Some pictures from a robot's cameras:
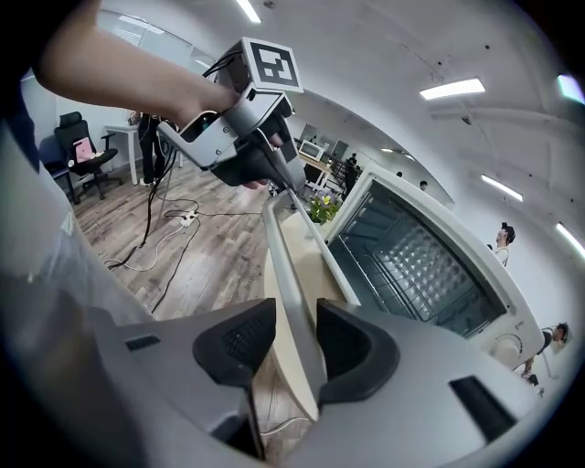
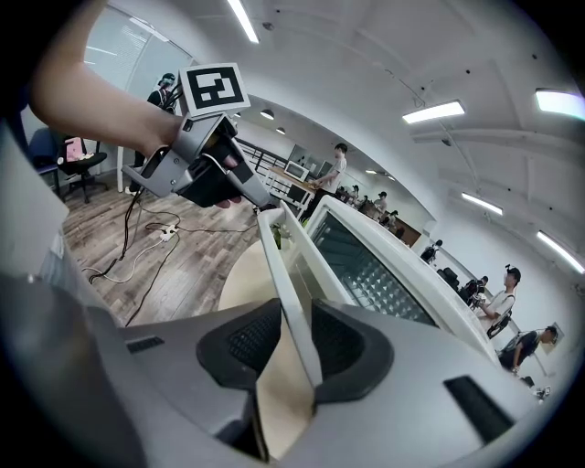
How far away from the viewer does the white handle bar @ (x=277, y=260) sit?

0.4 ft

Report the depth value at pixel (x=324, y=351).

0.3 ft

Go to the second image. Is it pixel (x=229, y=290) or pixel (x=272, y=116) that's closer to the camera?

pixel (x=229, y=290)

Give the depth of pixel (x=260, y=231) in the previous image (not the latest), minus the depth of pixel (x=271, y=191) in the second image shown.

-6.9 ft

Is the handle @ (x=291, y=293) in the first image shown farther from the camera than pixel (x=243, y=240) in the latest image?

no

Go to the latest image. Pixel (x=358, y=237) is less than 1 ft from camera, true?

yes

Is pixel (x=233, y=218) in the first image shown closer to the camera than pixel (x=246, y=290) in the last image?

no

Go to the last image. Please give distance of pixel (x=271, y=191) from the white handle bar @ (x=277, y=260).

12.1 ft

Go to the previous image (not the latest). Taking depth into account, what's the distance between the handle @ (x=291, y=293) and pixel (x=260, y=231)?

4.7 ft

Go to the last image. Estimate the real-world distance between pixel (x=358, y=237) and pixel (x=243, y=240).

5.2 ft

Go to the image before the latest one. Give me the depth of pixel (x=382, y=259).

1.5 ft

